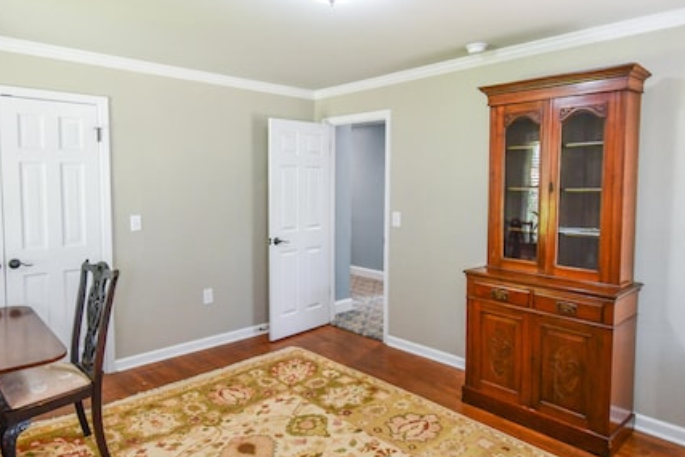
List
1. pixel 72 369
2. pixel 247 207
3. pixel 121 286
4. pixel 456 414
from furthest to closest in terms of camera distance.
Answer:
pixel 247 207, pixel 121 286, pixel 456 414, pixel 72 369

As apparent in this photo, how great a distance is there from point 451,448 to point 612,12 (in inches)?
101

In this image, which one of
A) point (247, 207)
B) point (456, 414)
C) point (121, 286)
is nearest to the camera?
point (456, 414)

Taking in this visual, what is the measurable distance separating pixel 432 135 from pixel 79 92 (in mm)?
2697

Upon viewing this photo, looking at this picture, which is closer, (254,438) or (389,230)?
(254,438)

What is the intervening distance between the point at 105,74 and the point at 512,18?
2.87 m

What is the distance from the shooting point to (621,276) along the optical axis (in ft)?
8.69

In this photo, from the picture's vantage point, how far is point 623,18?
2.64m

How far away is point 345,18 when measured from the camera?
2.59 metres

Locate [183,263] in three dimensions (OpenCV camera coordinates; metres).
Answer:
(-1.35, 0.29, 3.99)

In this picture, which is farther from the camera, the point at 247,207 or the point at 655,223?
the point at 247,207

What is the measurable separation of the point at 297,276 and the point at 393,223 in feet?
3.56

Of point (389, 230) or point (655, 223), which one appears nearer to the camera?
point (655, 223)

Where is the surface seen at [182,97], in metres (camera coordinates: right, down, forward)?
(-1.34, -1.11, 3.81)

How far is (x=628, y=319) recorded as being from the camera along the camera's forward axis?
2730mm

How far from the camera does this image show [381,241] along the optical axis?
275 inches

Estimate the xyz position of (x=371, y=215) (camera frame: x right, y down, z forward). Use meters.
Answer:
(0.43, -0.22, 7.13)

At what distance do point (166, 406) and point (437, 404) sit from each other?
1761 mm

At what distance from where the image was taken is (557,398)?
2793 mm

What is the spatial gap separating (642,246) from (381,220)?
14.6 ft

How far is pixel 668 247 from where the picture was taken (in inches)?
107

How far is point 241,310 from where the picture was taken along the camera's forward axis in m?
4.42

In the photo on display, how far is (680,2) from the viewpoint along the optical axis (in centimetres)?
238
